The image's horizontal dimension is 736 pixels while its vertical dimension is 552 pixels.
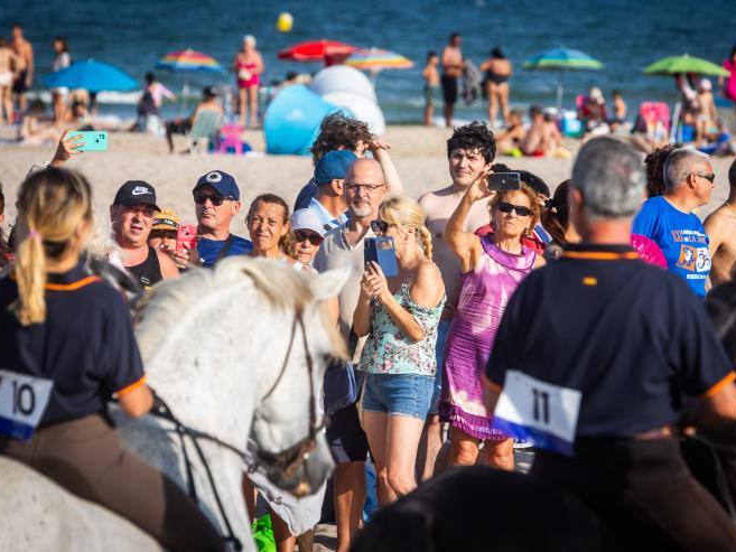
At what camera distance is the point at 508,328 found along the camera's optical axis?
709 centimetres

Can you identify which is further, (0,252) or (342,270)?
(0,252)

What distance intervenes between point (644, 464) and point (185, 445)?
1.78 meters

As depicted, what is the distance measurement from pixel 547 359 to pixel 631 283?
1.29ft

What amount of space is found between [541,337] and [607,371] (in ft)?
0.95

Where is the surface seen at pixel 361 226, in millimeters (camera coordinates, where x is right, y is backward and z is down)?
(-40, -12790, -293)

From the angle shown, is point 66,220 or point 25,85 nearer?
point 66,220

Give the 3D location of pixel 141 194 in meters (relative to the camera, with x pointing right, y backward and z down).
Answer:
(-1.35, -12.80, -0.49)

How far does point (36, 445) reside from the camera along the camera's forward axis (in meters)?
6.92

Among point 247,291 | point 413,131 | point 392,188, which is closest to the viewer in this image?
point 247,291

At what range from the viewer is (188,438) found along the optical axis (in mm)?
7598

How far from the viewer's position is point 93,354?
6779 millimetres

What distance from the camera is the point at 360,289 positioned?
40.2 ft

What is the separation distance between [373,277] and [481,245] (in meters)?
1.10

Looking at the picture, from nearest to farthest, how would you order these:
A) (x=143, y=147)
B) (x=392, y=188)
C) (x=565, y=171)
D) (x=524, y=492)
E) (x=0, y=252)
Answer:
1. (x=524, y=492)
2. (x=0, y=252)
3. (x=392, y=188)
4. (x=565, y=171)
5. (x=143, y=147)

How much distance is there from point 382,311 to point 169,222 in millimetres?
2195

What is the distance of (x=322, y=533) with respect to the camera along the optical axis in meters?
13.8

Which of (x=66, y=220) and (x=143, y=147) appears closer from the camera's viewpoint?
(x=66, y=220)

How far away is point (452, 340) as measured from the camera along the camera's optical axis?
40.7ft

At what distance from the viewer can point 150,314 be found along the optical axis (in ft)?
24.9

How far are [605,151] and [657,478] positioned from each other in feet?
3.39

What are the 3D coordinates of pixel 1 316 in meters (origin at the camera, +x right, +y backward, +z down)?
(-1.17, -6.89, 0.13)

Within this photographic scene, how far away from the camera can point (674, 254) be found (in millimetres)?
13074
